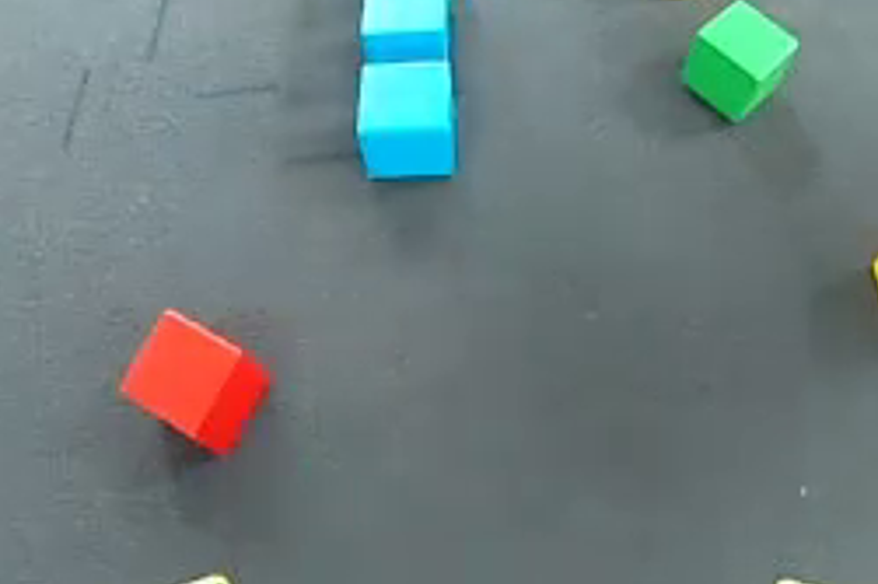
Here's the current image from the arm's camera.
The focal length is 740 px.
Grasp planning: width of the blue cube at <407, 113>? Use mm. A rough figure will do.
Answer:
31
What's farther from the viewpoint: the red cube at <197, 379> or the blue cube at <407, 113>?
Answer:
blue cube
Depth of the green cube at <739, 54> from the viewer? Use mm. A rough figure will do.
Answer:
246
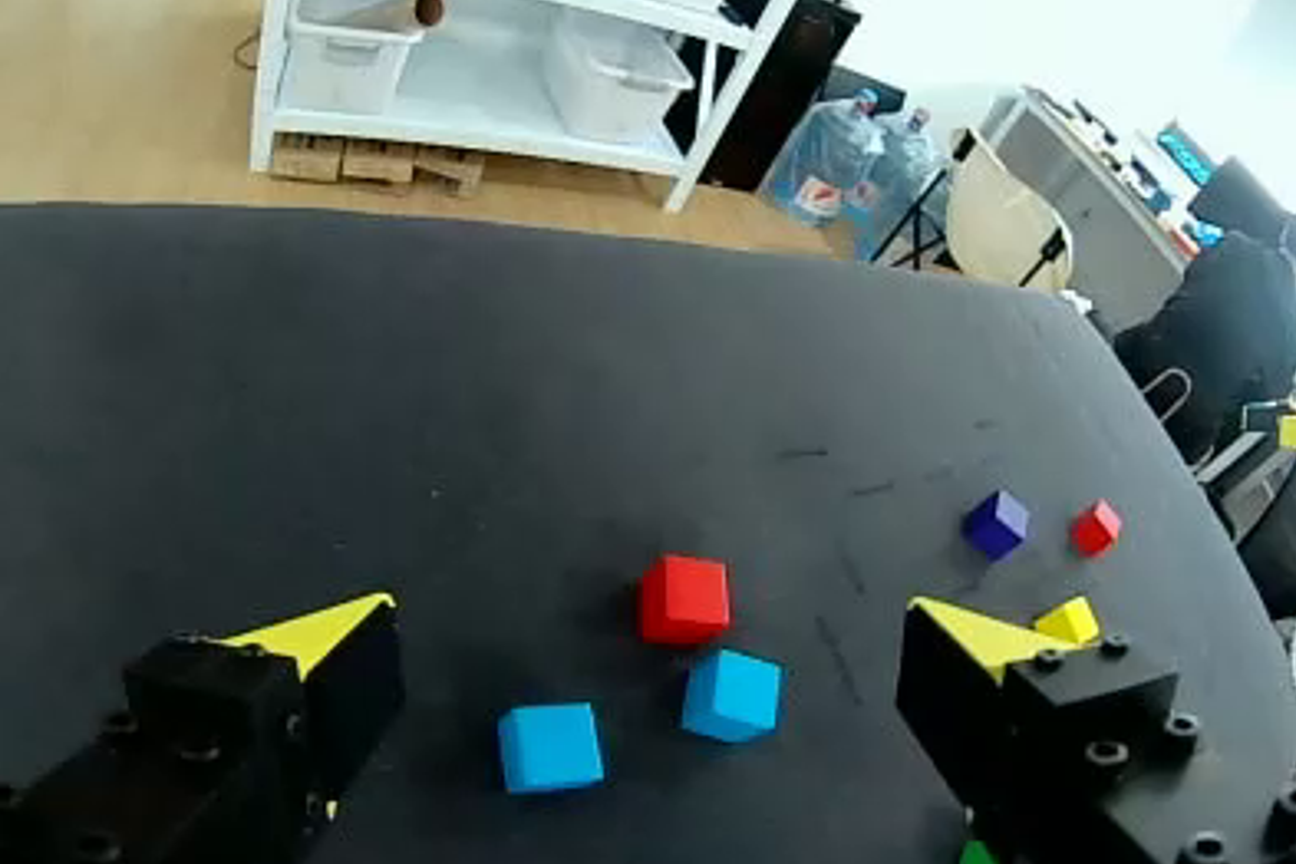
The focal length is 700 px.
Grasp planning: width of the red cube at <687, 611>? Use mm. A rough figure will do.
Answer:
37
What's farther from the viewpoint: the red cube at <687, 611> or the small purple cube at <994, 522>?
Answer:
small purple cube
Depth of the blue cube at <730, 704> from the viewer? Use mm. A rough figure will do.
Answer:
253
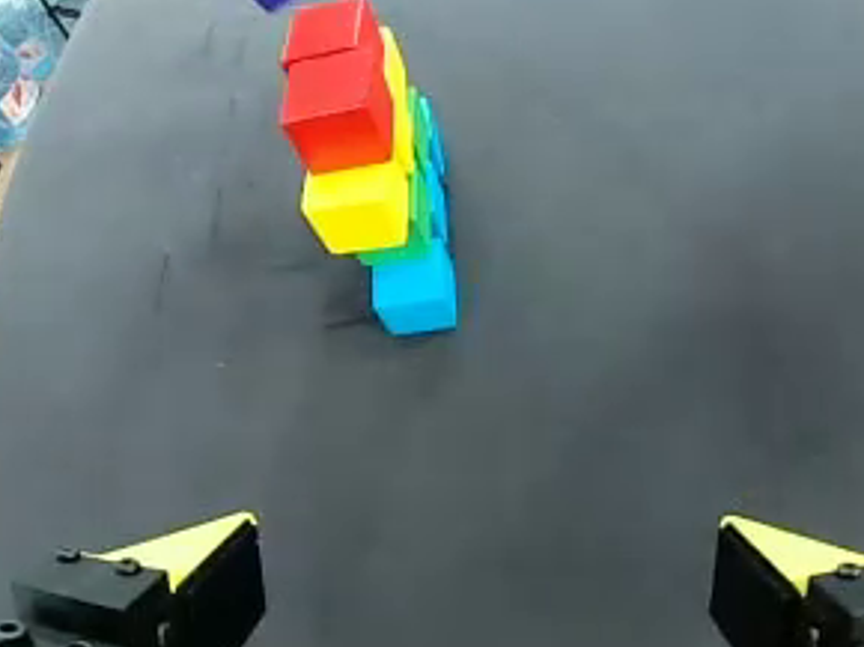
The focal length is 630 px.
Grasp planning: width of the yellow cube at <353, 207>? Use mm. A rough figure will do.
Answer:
36
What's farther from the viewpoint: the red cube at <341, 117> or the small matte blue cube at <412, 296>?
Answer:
small matte blue cube
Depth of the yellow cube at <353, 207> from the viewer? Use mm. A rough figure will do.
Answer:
208
